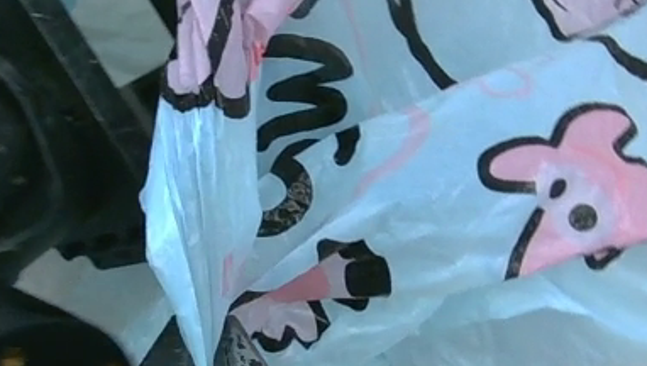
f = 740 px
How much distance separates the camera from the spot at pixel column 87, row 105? Around 18.5 cm.
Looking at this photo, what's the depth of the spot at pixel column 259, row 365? Around 11.0 cm.
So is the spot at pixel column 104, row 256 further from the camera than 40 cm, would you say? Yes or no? No.
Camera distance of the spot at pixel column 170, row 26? Around 18.5 cm.
